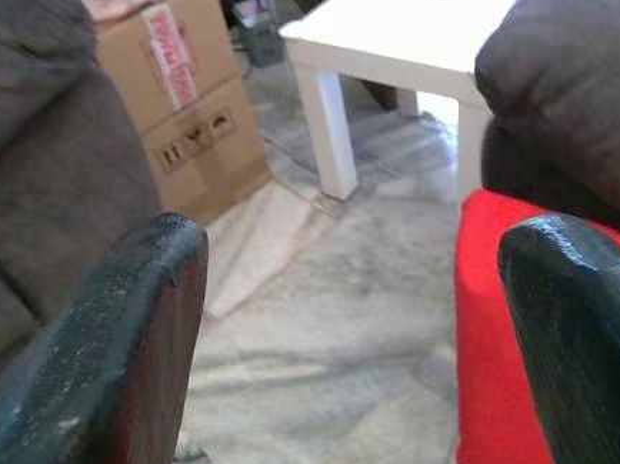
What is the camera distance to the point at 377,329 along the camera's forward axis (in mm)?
883

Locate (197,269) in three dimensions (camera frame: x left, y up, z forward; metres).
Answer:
(0.019, -0.006, 0.096)

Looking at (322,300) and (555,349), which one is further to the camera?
(322,300)

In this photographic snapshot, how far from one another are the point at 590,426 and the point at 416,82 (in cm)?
73.4

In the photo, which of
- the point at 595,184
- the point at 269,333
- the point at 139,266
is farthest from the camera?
the point at 269,333

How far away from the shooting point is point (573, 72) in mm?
339

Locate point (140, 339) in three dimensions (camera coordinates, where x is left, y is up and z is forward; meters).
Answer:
(0.019, -0.012, 0.065)

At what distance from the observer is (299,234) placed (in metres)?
1.038

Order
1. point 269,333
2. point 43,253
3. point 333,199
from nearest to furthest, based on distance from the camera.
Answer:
point 43,253 < point 269,333 < point 333,199

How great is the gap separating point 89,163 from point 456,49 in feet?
1.570

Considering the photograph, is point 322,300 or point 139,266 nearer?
point 139,266

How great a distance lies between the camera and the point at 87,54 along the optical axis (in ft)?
1.942

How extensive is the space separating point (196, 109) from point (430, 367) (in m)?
0.560

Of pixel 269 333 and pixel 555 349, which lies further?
pixel 269 333

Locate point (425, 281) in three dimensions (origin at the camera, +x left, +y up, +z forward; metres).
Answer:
(-0.182, -0.079, 0.925)

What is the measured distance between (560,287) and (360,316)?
0.834m

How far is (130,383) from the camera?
0.061m

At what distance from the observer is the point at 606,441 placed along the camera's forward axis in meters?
0.068

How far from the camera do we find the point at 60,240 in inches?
27.18

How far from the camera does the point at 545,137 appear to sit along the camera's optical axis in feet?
1.213

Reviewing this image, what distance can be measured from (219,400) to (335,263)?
11.42 inches

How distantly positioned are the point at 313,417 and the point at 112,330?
30.93 inches

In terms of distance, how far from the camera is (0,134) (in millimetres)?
558
